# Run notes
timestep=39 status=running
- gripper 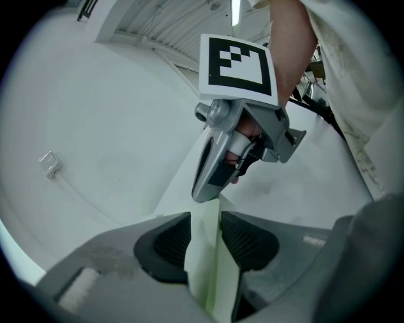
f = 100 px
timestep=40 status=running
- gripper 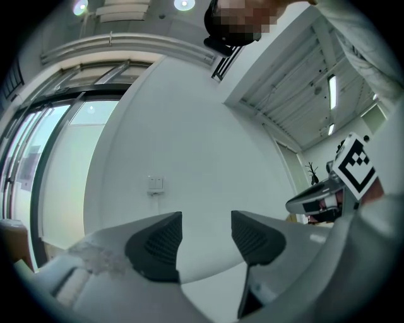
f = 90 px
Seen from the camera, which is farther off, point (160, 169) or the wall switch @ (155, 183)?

point (160, 169)

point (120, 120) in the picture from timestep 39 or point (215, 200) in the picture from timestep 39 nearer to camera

point (215, 200) in the picture from timestep 39

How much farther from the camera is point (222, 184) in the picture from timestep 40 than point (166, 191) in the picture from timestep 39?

19.2 cm

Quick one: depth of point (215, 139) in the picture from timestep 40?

79.0 cm

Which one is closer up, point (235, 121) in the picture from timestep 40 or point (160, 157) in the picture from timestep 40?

point (160, 157) in the picture from timestep 40

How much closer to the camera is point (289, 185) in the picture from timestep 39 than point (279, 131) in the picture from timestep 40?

177.0 cm

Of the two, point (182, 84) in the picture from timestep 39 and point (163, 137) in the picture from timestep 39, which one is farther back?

point (182, 84) in the picture from timestep 39

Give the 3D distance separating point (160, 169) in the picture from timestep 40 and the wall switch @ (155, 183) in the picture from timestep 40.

9.5 cm

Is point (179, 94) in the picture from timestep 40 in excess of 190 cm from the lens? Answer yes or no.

no

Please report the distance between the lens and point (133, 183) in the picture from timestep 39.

39.8 cm

